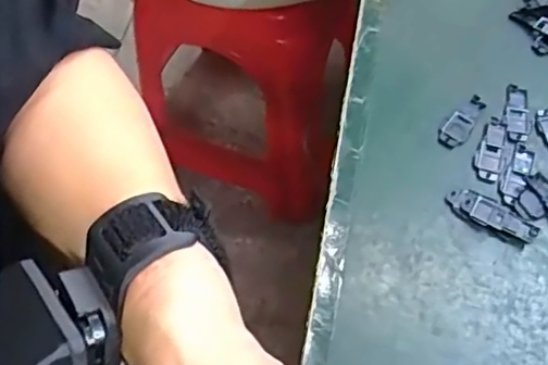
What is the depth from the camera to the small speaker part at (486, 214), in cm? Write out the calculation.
Edge pixels: (447, 196), (536, 236)
Actual span parallel to the image plane ≈ 5.2 cm
Apparent span = √((536 − 447)² + (236 − 196)²) = 98 px
Focal length ≈ 630 px
Distance = focal length × actual span / apparent span = 630 × 5.2 / 98 = 33.4 cm
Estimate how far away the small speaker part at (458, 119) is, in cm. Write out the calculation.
Edge pixels: (482, 100), (442, 146)
Actual span parallel to the image plane ≈ 3.5 cm
Apparent span = √((482 − 442)² + (146 − 100)²) = 61 px
Distance = focal length × actual span / apparent span = 630 × 3.5 / 61 = 36.1 cm
